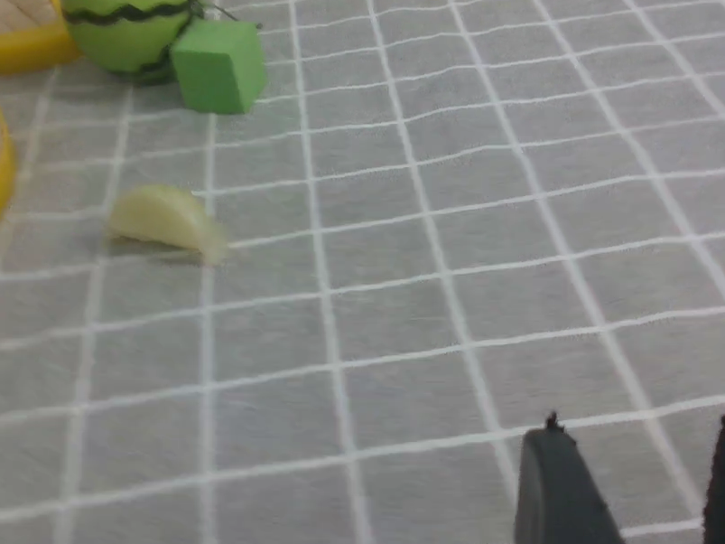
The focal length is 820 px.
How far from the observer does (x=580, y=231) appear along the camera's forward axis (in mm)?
337

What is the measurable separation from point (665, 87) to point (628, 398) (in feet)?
0.661

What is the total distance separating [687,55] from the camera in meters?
0.433

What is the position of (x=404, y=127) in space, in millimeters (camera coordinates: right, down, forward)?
(21, -71, 408)

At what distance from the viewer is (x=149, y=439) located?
0.927ft

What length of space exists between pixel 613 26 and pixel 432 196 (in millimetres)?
178

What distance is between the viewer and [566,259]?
0.325 meters

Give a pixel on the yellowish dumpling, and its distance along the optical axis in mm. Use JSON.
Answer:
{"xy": [166, 219], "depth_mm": 344}

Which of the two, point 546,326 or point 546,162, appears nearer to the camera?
point 546,326

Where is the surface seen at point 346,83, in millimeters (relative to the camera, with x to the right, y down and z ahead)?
(-9, -102, 446)

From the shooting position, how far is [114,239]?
1.204ft

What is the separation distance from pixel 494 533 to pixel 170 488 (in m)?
0.105

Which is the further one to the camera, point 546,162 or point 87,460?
point 546,162

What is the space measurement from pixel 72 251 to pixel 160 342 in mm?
79

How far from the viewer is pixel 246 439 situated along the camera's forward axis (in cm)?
27.8

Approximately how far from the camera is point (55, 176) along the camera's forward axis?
1.336ft

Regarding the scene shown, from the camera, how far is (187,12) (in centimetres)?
43.5
